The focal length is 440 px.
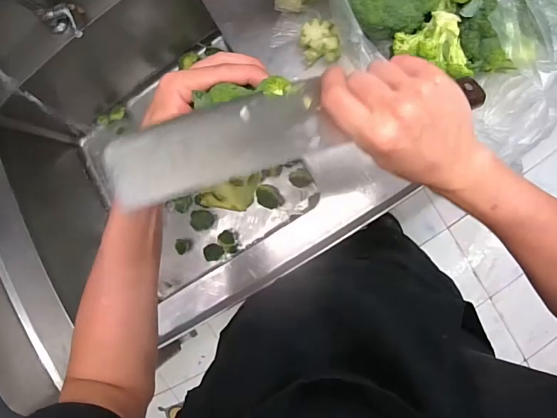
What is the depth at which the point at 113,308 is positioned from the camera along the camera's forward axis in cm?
37.9

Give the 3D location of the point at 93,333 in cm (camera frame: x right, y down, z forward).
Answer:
(-17.7, 12.0, 37.8)

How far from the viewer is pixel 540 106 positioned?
17.51 inches

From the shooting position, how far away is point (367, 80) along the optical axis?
1.019 ft

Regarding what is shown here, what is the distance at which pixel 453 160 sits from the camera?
0.315m

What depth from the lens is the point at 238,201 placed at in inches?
14.26

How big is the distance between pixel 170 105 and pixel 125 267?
152 millimetres

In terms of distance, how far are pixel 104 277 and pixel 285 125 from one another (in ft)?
0.720

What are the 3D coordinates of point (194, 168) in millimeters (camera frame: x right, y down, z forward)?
(-53, -25, 272)

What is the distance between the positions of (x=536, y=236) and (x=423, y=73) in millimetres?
169

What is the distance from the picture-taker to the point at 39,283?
725mm

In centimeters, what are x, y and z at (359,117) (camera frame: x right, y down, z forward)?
(5.7, -6.5, 30.1)

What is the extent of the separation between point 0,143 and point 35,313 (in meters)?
0.350

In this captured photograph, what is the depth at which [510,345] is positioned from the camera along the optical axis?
1.353 m

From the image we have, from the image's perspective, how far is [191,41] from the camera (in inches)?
40.35

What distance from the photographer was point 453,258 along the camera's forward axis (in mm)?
1429
